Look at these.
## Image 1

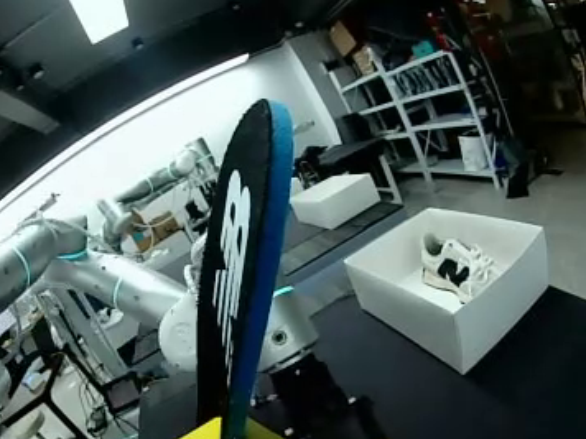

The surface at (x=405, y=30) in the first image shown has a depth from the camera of 2.96 m.
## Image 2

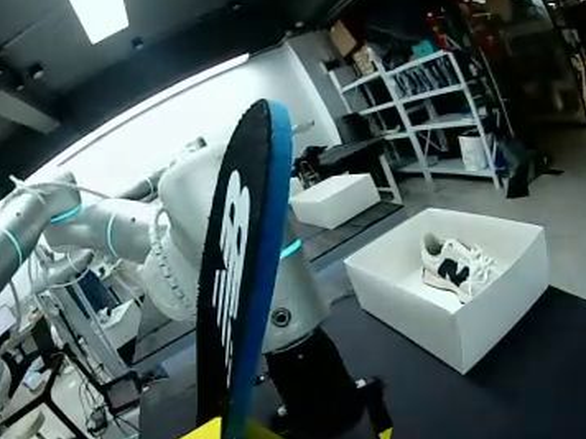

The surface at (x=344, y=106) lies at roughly 5.02 m from the camera.
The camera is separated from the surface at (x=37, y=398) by 1.19 m.
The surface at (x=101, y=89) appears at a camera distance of 4.04 m.
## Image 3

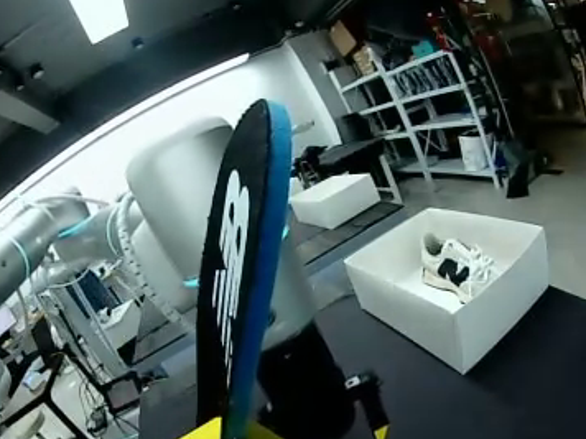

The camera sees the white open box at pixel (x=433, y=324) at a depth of 0.55 m.
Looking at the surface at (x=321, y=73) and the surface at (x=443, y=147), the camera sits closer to the surface at (x=443, y=147).
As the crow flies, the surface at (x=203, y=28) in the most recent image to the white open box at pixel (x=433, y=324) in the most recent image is 5.09 m.
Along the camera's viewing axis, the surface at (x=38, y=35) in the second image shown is 2.36 m out.
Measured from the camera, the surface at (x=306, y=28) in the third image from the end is 4.79 m away.
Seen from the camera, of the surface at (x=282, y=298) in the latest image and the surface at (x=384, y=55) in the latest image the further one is the surface at (x=384, y=55) in the latest image.
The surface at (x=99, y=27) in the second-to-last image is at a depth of 1.77 m.
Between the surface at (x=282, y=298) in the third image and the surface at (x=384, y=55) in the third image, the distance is 4.05 m.
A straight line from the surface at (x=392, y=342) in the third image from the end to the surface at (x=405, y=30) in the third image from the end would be 3.29 m long.
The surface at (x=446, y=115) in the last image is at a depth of 3.79 m.
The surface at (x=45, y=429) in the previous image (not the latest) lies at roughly 2.22 m from the camera.
